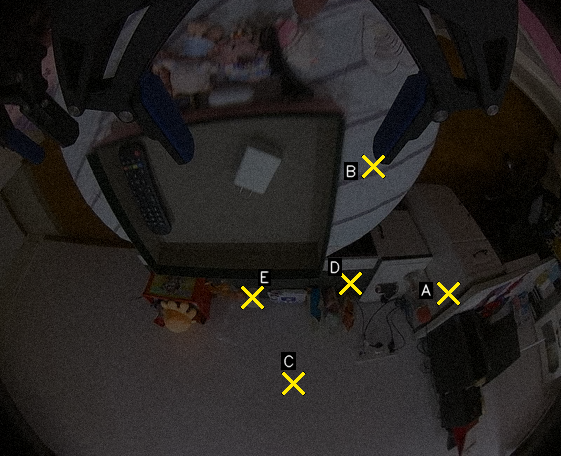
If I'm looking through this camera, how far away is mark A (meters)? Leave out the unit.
0.725

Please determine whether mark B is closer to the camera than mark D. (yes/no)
yes

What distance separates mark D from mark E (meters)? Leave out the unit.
0.498

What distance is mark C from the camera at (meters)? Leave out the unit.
0.830

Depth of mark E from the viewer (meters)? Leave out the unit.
1.041

